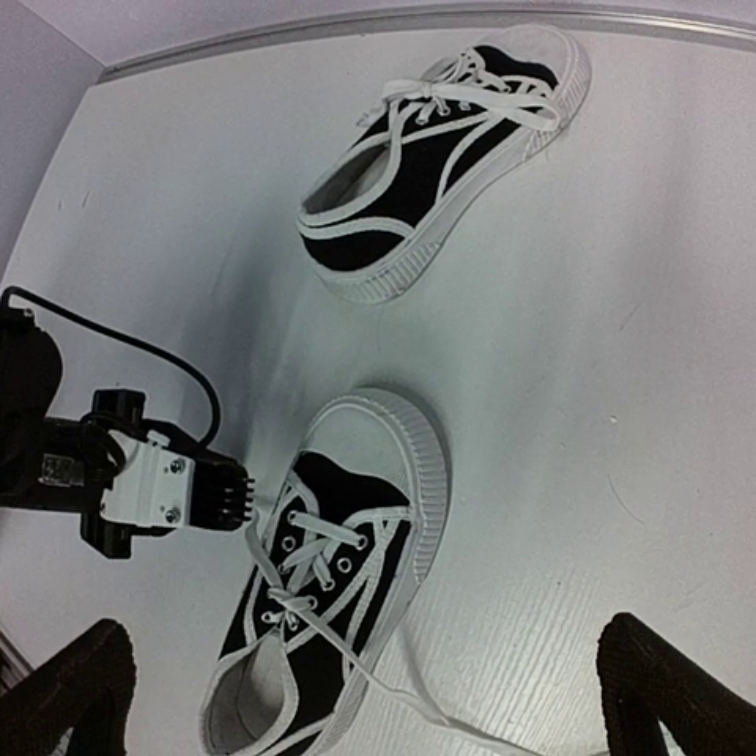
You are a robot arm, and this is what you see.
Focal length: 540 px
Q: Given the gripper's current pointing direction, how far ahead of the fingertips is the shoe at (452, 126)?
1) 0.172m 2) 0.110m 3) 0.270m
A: 3)
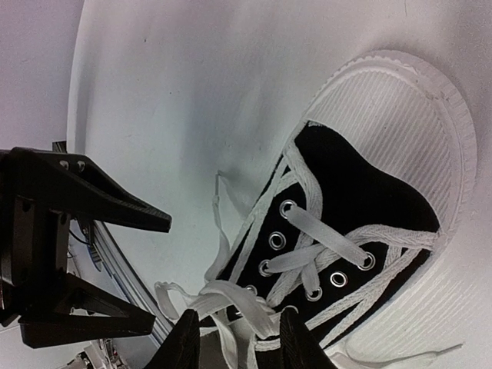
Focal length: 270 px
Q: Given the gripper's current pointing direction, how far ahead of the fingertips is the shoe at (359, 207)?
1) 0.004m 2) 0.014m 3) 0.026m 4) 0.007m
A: 3)
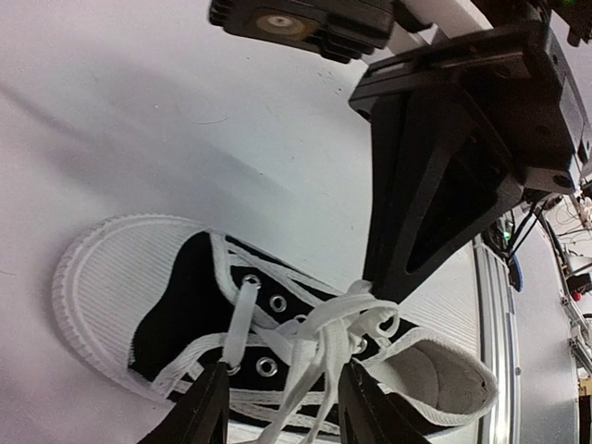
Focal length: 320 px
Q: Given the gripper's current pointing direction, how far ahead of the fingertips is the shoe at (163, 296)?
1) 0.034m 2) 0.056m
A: 1)
